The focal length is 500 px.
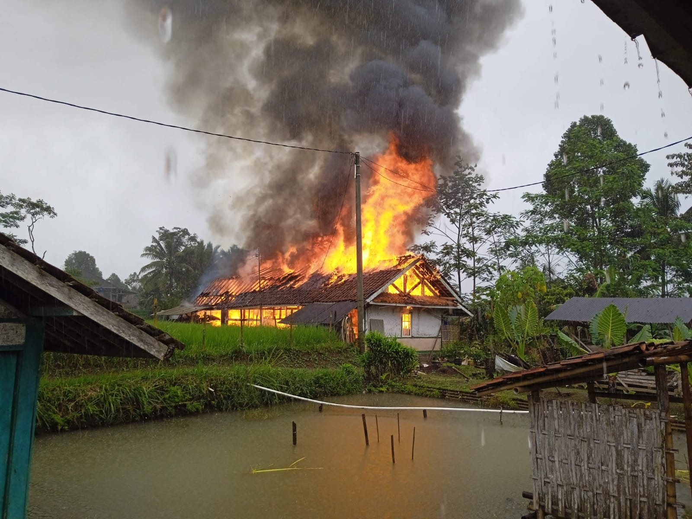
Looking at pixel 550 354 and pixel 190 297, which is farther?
pixel 190 297

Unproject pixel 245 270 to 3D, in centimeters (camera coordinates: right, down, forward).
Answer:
(-622, 69, 3133)

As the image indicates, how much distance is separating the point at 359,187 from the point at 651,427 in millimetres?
12803

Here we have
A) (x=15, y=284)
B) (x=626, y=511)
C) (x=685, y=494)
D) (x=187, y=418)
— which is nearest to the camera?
(x=15, y=284)

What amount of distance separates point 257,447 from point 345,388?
6.44 metres

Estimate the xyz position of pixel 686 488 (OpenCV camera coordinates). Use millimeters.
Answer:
(4693, 3156, 6949)

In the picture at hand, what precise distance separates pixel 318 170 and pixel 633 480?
25688 mm

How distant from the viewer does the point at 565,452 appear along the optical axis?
17.0 ft

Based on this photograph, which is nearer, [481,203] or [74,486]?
[74,486]

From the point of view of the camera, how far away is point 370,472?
25.3ft

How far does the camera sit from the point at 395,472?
769 centimetres

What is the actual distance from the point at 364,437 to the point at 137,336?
7046mm

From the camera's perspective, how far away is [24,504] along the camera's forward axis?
13.3ft

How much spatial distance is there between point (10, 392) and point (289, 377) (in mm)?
10568

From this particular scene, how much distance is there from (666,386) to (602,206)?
26943 mm

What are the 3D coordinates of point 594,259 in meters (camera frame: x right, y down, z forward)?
(13.87, 0.01, 28.16)

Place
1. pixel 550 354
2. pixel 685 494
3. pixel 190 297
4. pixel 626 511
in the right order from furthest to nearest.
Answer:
pixel 190 297, pixel 550 354, pixel 685 494, pixel 626 511

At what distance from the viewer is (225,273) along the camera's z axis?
34.7m

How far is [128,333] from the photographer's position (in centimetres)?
359

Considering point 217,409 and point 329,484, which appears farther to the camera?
point 217,409

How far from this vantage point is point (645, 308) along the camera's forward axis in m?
17.9

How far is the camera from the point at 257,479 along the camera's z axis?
732 cm

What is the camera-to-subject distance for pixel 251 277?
3009 cm
